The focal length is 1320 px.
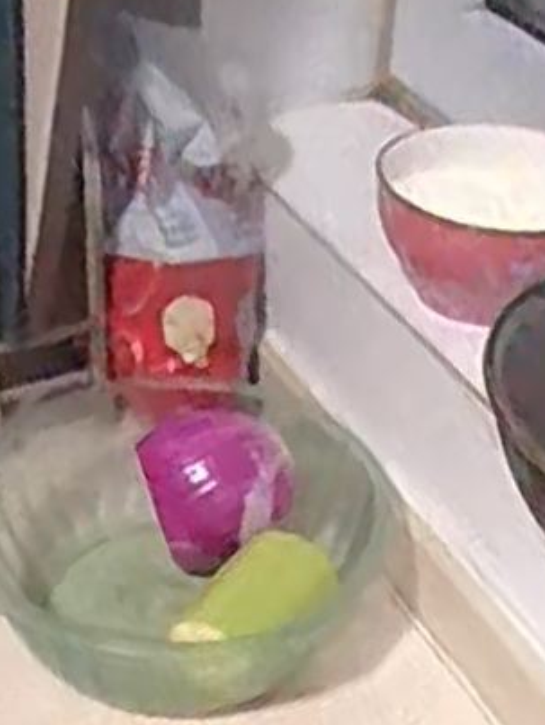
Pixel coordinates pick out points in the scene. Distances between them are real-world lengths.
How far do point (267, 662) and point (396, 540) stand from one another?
0.411 feet

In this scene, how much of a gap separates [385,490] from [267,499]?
6.4 centimetres

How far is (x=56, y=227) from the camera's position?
2.546ft

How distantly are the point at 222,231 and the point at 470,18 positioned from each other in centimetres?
21.8

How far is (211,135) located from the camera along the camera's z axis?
769mm

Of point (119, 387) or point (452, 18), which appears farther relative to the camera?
point (452, 18)

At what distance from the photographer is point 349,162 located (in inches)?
32.78

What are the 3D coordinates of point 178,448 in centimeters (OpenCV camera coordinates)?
(-4.9, 4.6, 69.6)

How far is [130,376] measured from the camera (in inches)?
30.18

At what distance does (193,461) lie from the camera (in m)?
0.686

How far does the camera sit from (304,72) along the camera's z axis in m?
0.872

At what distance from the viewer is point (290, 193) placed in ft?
2.660

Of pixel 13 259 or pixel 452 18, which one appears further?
pixel 452 18

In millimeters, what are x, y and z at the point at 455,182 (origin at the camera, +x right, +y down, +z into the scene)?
(101, -97, 738)

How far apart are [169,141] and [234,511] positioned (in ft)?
0.733

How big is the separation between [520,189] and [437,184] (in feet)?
0.161

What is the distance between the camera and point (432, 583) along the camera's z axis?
707 millimetres

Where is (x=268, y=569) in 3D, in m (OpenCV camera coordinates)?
(-0.002, 0.101, 0.640)

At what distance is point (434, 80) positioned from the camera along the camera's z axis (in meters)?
0.907

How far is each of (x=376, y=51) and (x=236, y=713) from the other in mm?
464
